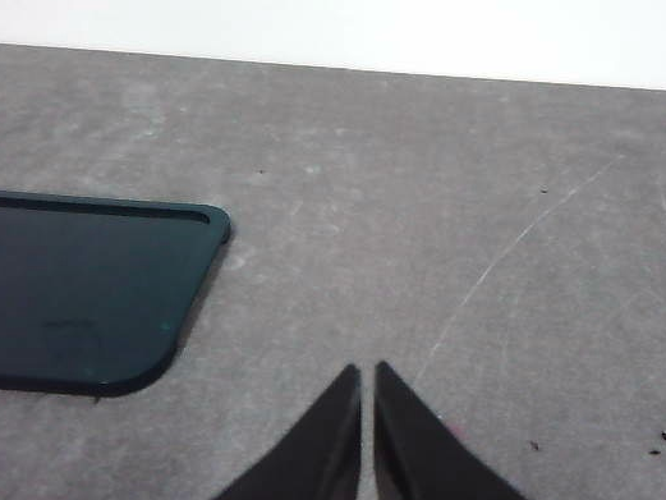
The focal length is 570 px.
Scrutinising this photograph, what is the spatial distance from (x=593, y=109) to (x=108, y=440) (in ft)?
1.872

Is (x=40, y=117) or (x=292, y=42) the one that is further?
(x=292, y=42)

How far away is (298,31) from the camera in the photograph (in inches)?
26.40

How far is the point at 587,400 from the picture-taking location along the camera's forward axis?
0.272 m

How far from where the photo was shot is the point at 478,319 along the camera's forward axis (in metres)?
0.319

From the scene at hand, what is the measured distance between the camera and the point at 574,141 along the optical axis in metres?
0.536

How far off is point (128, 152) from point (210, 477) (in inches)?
12.52

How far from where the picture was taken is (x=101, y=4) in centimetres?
67.7

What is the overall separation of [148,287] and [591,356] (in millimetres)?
242

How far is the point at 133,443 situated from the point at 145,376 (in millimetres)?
33

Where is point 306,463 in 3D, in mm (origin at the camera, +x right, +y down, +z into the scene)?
(-4, 30, 83)

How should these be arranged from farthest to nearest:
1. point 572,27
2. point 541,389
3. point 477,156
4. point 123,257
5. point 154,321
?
1. point 572,27
2. point 477,156
3. point 123,257
4. point 154,321
5. point 541,389

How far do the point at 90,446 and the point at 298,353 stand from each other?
10.0 centimetres

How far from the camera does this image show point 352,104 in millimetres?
594

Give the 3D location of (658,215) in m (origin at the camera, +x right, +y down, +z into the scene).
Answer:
(0.246, -0.026, 0.425)

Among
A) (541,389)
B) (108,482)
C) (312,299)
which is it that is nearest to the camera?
(108,482)

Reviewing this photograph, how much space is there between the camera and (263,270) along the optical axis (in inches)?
13.86

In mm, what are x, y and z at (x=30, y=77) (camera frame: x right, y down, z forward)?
(-314, -180, 619)

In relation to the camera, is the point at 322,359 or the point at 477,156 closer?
the point at 322,359

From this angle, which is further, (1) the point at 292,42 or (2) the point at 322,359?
(1) the point at 292,42

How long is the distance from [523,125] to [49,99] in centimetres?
46.1

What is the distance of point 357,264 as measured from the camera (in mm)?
360

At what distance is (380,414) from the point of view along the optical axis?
0.102 meters
